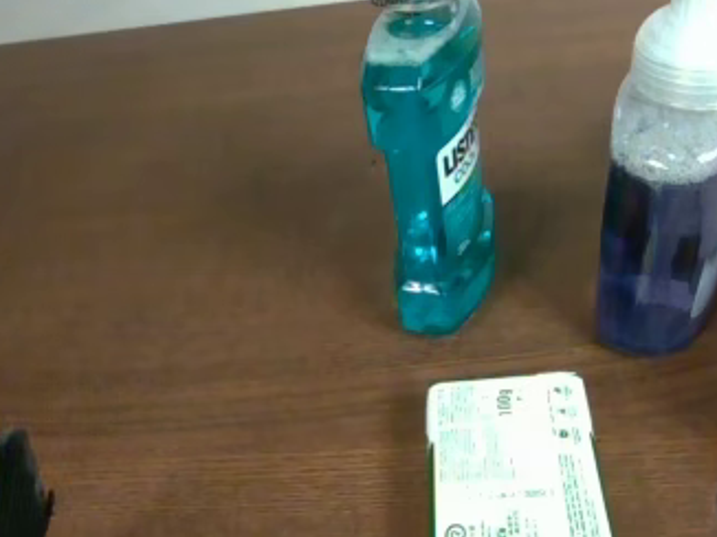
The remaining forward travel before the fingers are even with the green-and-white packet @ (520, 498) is 9.6cm.
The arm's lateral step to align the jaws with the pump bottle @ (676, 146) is 9.3cm right.
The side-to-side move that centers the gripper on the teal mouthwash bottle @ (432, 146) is 1.4cm right.
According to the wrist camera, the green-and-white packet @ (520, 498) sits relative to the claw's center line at 11.3cm down.
